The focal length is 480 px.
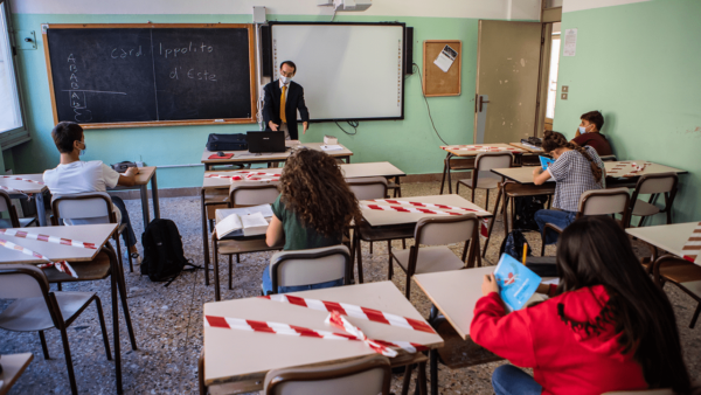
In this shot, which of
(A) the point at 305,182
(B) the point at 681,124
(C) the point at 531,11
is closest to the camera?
(A) the point at 305,182

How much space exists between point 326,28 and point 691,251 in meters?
4.63

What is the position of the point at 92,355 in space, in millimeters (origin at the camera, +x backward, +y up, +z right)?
(-2568, -851, -1385)

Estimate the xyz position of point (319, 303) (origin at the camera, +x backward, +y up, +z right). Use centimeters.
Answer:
(-177, -39, -11)

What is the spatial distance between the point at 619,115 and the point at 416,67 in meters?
2.51

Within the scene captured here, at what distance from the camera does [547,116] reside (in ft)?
33.1

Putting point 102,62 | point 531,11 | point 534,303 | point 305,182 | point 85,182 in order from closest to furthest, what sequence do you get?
point 534,303 < point 305,182 < point 85,182 < point 102,62 < point 531,11

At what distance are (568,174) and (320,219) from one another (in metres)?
2.13

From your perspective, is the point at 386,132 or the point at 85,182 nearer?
the point at 85,182

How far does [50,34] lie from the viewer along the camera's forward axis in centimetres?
517

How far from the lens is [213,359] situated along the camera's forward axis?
142 cm

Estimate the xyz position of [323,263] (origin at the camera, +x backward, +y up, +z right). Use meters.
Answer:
(-2.03, -0.28, -0.12)

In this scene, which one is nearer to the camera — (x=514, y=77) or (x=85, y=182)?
(x=85, y=182)

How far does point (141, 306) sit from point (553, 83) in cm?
955

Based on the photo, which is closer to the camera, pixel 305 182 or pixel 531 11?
pixel 305 182

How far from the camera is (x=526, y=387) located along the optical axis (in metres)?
1.56

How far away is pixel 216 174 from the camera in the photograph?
13.0 feet

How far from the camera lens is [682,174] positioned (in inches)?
162

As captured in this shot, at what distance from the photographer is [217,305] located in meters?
1.76

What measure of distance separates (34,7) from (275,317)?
5210mm

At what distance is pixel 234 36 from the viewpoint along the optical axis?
5598mm

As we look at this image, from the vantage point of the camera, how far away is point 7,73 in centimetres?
505

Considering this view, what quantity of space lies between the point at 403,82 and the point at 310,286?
4470 mm
